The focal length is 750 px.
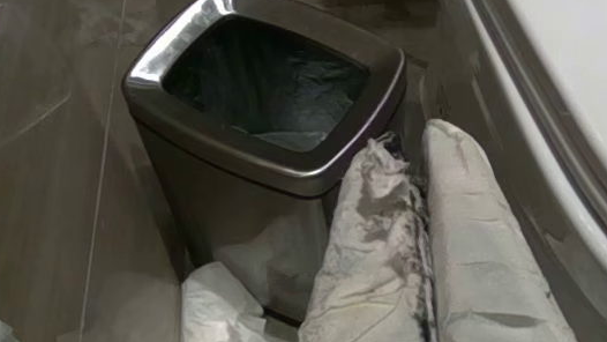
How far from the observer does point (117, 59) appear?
2.336 feet

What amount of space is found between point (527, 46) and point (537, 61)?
1.2 cm

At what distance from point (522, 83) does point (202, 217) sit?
1.237 ft

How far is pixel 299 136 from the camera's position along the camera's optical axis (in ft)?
2.58

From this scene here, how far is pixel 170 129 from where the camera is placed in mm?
631

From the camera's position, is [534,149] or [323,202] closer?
[534,149]

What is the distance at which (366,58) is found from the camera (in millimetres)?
669

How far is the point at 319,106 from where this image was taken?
752 mm

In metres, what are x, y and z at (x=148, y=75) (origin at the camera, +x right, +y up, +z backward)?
(-0.133, 0.081, -0.658)

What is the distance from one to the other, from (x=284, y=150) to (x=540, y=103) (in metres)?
0.23

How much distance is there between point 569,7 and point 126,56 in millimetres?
451

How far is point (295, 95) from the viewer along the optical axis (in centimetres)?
76.0

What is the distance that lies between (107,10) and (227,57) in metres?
0.12

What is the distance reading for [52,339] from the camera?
496 mm

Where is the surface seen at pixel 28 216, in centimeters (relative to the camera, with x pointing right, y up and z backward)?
(-17.2, -2.9, -47.8)

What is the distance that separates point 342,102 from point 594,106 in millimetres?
344

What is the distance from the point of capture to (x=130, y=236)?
69.8 cm

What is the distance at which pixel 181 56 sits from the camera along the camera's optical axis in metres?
0.69

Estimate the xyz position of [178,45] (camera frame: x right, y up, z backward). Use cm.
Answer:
(-11.2, 11.2, -68.8)
